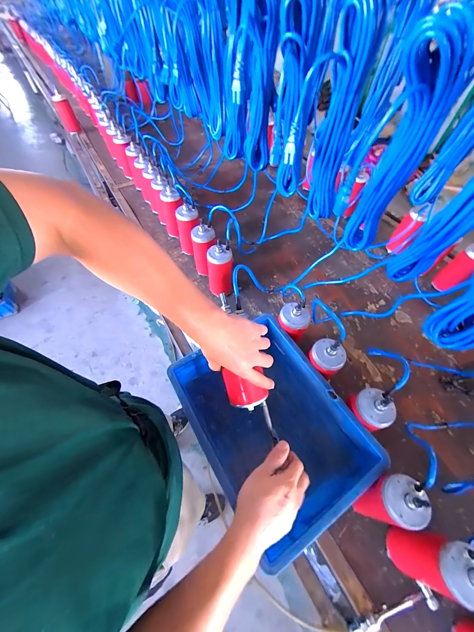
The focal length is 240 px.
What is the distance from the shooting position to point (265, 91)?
542 mm

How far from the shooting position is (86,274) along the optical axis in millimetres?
1836

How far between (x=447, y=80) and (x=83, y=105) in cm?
198.7

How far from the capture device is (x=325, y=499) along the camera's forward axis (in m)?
0.456

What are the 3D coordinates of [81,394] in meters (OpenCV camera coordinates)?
(-0.192, 0.096, 0.298)

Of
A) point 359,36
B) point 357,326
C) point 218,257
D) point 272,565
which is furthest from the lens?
point 357,326

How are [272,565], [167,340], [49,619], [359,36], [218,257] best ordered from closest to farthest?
[49,619]
[359,36]
[272,565]
[218,257]
[167,340]

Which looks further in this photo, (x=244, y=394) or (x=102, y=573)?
(x=244, y=394)

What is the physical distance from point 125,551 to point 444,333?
1.818ft

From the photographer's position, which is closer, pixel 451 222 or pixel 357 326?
pixel 451 222

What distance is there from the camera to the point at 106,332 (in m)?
1.599

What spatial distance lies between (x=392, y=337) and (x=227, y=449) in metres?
0.615

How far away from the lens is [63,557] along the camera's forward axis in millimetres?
192

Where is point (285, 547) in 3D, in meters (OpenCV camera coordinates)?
(0.080, 0.381, 0.396)

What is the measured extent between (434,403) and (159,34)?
1.402 meters

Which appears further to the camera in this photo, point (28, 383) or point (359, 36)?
point (359, 36)

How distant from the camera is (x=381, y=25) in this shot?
1.064 feet

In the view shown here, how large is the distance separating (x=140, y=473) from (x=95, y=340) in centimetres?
144.6

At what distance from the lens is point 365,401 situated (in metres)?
0.492

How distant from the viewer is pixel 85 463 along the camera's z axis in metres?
0.252

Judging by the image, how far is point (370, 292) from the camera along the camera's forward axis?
0.855m

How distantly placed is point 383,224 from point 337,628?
131.9 cm

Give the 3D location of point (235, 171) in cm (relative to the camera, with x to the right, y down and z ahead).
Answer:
(-0.6, -74.0, 123.2)
